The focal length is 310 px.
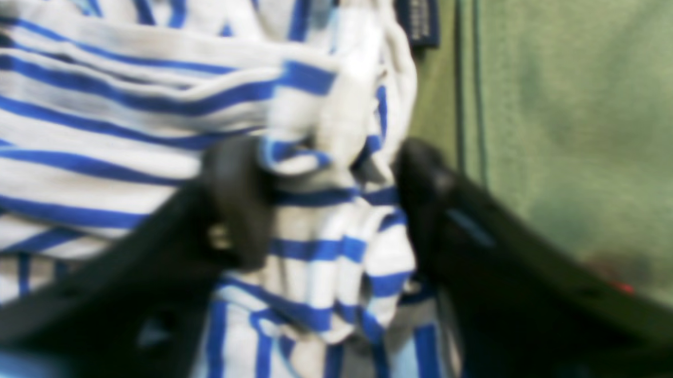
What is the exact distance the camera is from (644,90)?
10.6 centimetres

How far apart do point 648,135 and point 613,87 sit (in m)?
0.020

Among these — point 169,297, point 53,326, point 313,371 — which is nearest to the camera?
point 53,326

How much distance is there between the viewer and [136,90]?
99 millimetres

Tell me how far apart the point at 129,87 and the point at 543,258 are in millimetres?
123

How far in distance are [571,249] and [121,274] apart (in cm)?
13.0

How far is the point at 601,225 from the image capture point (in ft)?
0.346

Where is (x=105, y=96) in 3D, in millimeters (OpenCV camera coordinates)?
(-76, -30, 102)

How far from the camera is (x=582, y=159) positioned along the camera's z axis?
108 millimetres

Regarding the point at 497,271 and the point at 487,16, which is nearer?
the point at 497,271

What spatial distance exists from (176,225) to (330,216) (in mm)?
39

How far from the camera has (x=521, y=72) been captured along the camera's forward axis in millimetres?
112

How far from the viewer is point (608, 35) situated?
0.357 ft

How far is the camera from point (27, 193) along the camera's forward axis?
0.327ft

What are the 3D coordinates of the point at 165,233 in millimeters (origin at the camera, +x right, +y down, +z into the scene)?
(-39, 10, 71)

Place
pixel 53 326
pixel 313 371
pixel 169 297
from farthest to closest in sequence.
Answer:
pixel 313 371, pixel 169 297, pixel 53 326

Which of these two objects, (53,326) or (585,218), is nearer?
(53,326)

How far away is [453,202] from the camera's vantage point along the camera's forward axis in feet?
0.262

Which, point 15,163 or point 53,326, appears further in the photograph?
point 15,163

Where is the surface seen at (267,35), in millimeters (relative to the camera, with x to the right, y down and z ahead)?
(-23, -50, 101)

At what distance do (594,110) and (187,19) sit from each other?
0.464 feet

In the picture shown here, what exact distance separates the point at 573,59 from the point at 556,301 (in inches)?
3.80

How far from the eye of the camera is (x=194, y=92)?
97mm
